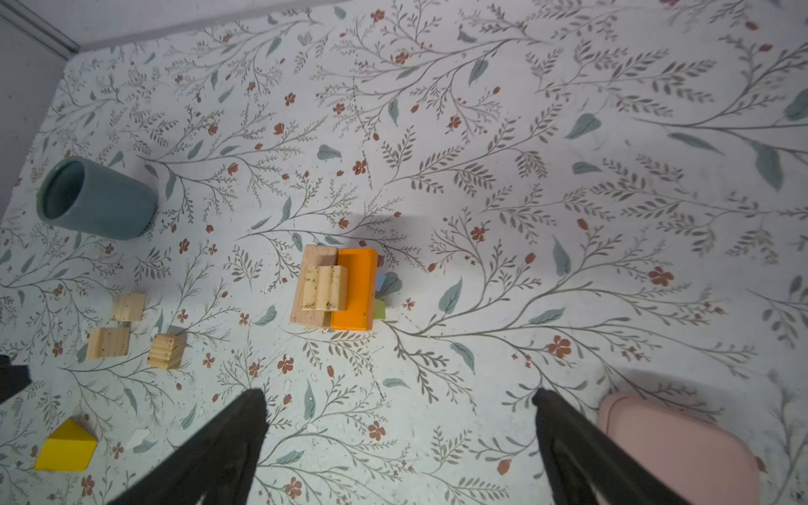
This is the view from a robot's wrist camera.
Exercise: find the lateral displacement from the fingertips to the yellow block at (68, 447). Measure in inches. 13.7 in left
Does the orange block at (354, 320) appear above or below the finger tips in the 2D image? Above
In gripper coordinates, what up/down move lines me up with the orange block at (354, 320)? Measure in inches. 2.0 in down
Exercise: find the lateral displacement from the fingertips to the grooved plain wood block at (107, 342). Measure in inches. 12.7 in left
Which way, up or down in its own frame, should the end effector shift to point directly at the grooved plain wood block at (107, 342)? Down
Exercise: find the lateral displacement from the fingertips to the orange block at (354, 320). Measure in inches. 1.3 in left
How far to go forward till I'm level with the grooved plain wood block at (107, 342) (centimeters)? 17.5 cm
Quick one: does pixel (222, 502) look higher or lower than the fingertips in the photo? Lower
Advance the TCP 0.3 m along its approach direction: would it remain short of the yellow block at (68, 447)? No
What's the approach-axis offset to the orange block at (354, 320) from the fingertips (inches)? 3.9 in
